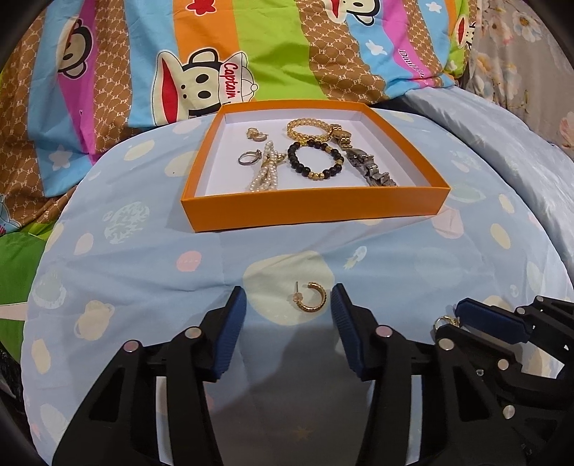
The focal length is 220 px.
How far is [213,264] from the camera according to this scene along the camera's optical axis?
137 mm

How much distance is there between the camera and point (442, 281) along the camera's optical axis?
0.405 ft

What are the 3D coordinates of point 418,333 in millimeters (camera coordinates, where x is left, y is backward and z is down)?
(-78, -103, 60)

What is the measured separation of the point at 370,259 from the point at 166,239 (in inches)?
5.79

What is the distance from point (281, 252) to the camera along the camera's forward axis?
0.14 m

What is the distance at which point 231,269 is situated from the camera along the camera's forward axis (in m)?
0.13

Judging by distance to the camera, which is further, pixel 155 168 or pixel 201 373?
pixel 155 168

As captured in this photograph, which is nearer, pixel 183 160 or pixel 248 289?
pixel 248 289

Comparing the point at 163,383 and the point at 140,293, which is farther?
the point at 140,293

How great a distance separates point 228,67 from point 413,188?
42.0cm

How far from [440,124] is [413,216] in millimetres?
341

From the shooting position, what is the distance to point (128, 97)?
0.30 m

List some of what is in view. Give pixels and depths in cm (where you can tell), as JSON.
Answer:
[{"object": "gold half-hoop earring", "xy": [312, 299]}, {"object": "silver ring", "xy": [248, 157]}, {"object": "orange tray", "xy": [312, 210], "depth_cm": 14.7}, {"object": "silver watch", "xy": [373, 168], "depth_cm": 18.5}, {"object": "gold braided bracelet", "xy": [309, 129]}, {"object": "pearl strand", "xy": [266, 168]}]

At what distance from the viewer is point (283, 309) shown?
0.12 meters

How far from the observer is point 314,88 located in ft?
1.30

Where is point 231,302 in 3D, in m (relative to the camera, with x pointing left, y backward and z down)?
(0.027, -0.100, 0.033)

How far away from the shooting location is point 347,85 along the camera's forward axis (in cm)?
38.0

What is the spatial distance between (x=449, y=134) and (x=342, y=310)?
42.0 centimetres
